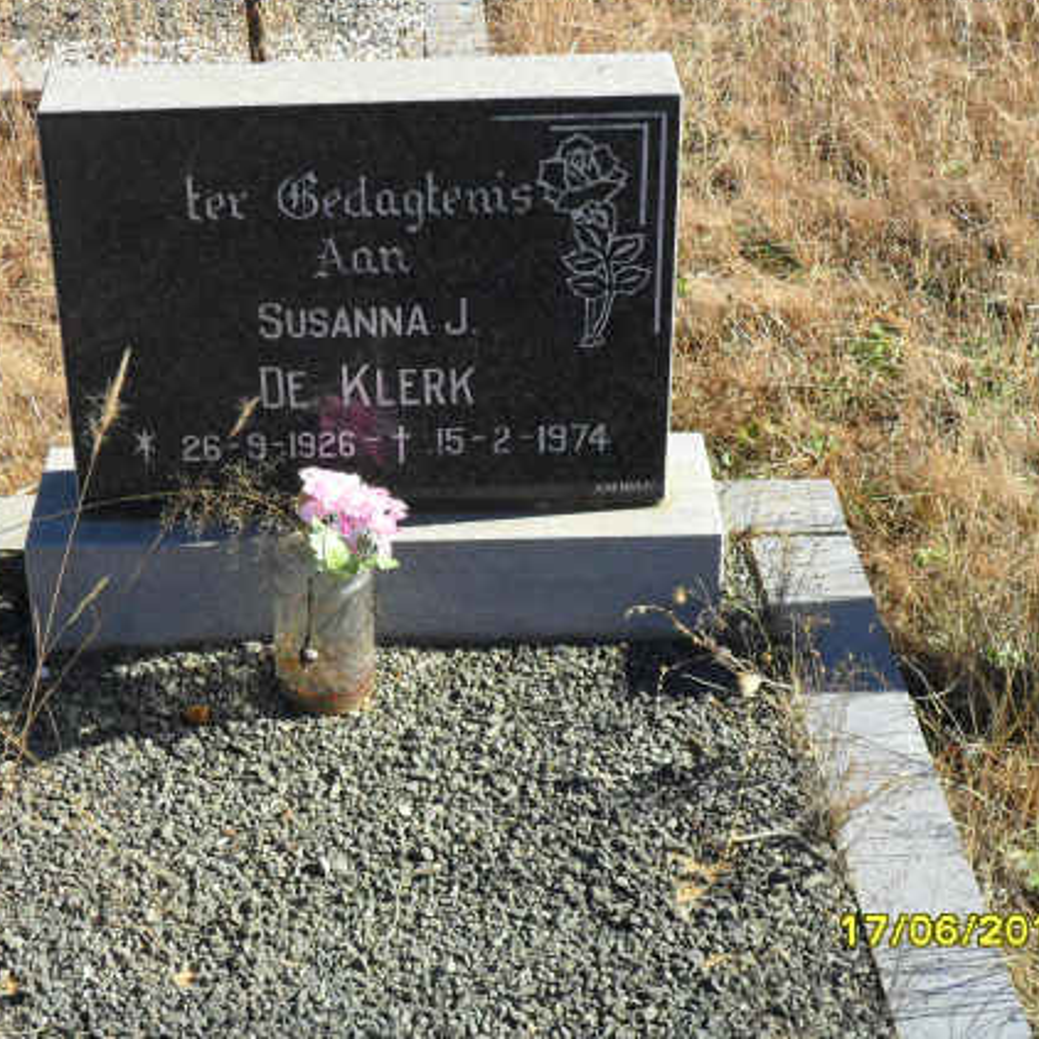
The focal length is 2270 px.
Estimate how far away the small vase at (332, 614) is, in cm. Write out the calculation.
Edge pixels: (304, 543), (304, 710)
Actual span ≈ 16.9 cm
Apparent span = 710 − 543 = 167 px
Depth = focal length × actual span ÷ apparent span = 2270 × 16.9 ÷ 167 = 229.7 cm
